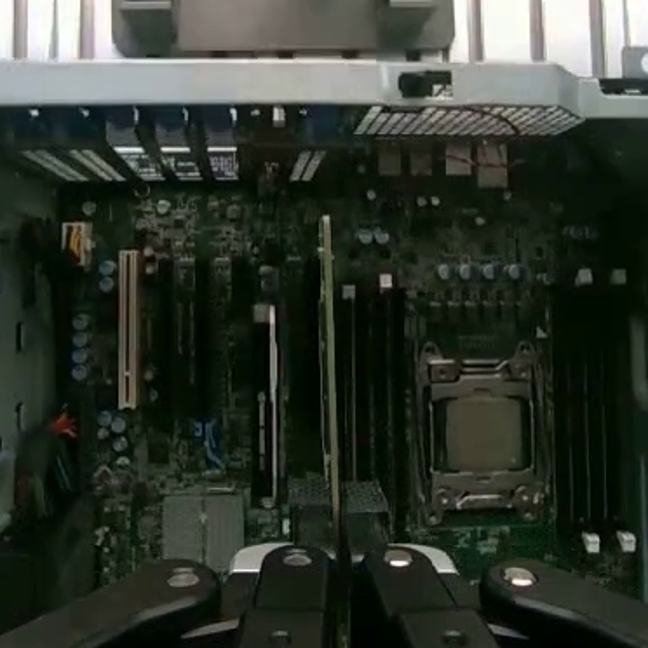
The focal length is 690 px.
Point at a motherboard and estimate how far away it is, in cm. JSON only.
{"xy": [469, 438], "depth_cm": 38.8}
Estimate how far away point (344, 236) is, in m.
0.397
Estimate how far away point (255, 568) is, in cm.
11.5
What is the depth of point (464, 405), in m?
0.389
